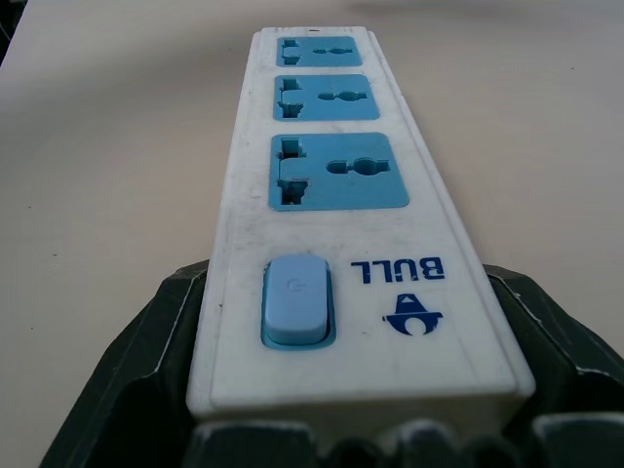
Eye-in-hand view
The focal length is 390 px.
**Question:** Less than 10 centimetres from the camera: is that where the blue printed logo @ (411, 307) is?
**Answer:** Yes.

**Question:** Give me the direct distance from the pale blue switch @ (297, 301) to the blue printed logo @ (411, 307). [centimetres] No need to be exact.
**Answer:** Approx. 2 centimetres.

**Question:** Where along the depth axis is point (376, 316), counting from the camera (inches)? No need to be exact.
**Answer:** Approx. 3 inches.

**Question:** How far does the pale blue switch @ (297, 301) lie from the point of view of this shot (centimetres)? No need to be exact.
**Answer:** Approx. 7 centimetres.

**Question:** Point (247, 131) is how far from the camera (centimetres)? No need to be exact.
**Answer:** Approx. 11 centimetres.

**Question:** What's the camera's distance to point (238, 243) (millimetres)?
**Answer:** Approx. 79 millimetres.

